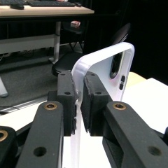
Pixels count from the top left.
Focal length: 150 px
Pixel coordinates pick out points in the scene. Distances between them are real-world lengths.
- What's the spatial distance between pixel (78, 47) and pixel (12, 94)? Roughly is fine. Write numbers in words.
- one hundred forty-nine centimetres
- Which one's nearer, pixel (109, 153) or pixel (12, 94)?
- pixel (109, 153)
- Is pixel (103, 127) nearer the camera than pixel (48, 43) is? Return a boolean.
- true
- Relative to the camera, is pixel (152, 93) farther off than pixel (152, 29)? Return a boolean.
- false
- I'd like the distance from the camera to pixel (78, 47). Roughly is fine. Write numbers in words.
- two hundred fifty-seven centimetres
